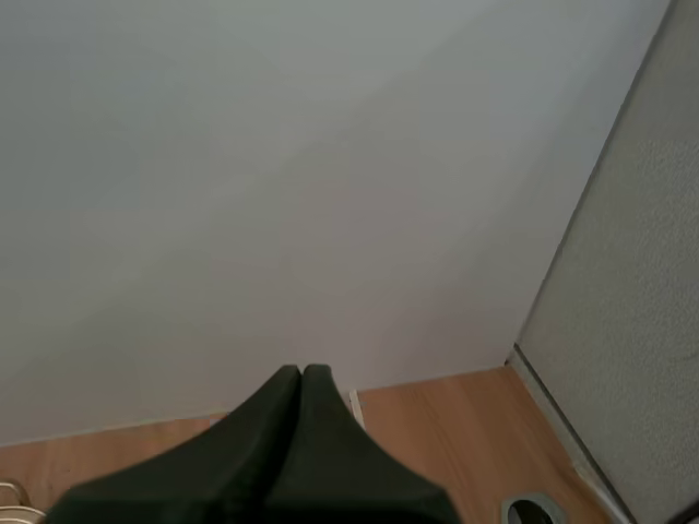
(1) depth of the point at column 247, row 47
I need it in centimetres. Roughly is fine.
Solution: 31
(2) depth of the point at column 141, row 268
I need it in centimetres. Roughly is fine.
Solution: 42
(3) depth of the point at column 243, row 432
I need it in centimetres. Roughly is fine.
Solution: 7
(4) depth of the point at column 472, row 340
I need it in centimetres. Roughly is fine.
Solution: 63
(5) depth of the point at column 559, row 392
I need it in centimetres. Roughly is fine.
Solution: 59
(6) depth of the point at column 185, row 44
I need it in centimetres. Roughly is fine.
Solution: 30
